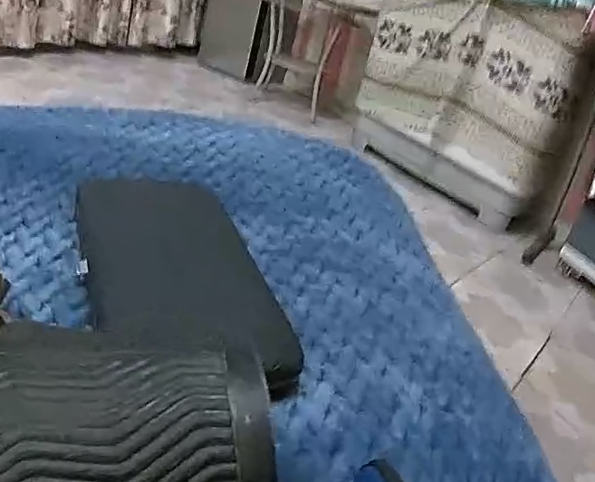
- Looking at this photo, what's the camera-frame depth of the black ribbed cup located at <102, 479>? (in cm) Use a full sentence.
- Along the camera's viewing axis, the black ribbed cup located at <102, 479> is 10.9 cm out.
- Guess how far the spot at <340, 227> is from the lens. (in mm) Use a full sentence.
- The range from the camera to the spot at <340, 227> is 345 mm.
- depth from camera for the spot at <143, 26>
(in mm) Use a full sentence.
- The spot at <143, 26> sits 2667 mm from the camera.
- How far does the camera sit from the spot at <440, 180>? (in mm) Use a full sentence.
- Measured from the camera, the spot at <440, 180> is 2035 mm away.
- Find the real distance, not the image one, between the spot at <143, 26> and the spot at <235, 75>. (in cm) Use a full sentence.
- Measured in 3D, the distance from the spot at <143, 26> to the spot at <235, 75> is 54.2 cm.
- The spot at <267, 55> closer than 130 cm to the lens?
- No.
